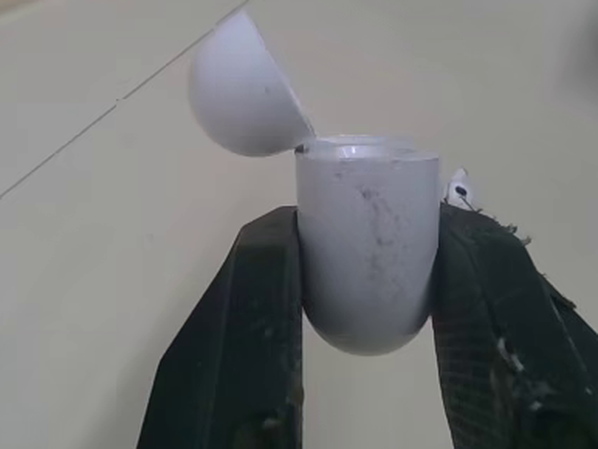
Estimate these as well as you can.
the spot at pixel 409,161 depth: 76 mm.
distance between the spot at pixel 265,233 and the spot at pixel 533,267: 35 mm.
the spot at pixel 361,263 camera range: 79 mm.
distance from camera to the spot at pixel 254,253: 80 mm.
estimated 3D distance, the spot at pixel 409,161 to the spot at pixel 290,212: 22 mm.
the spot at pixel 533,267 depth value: 72 mm.
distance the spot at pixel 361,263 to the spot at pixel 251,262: 14 mm.
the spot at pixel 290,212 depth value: 90 mm.
